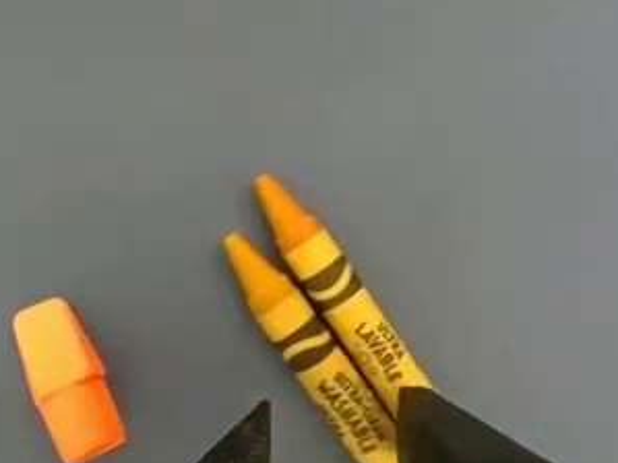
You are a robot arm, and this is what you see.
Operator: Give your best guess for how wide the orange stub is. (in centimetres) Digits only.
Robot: 1.1
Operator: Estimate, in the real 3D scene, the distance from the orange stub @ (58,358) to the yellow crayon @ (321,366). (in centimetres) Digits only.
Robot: 4.2
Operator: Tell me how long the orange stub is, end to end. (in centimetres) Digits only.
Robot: 2.5
